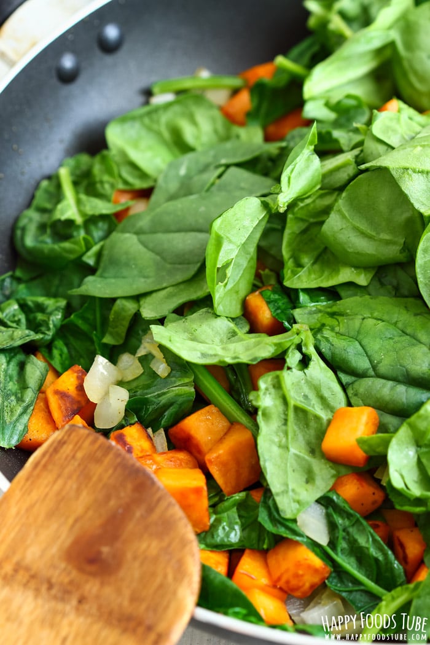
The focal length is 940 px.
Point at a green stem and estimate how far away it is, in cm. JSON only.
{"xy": [197, 84], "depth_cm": 34.7}
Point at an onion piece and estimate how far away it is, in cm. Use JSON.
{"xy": [111, 408], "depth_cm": 26.4}
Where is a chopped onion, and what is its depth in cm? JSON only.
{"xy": [101, 378], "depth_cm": 27.1}
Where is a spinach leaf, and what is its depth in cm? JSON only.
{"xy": [166, 240], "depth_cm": 28.9}
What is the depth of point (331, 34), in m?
0.340
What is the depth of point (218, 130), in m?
0.339
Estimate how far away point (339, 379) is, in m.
0.255
